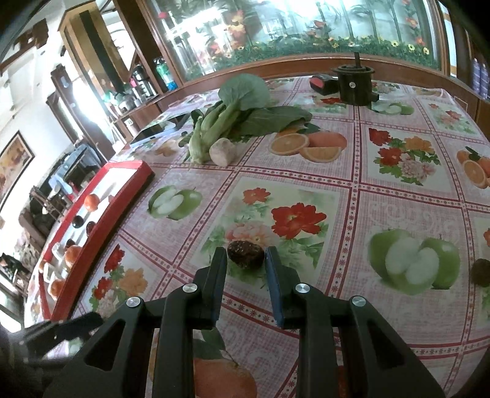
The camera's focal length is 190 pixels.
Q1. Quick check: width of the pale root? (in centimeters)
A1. 3.0

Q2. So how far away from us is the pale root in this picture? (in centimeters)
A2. 20.0

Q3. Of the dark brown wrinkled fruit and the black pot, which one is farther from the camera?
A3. black pot

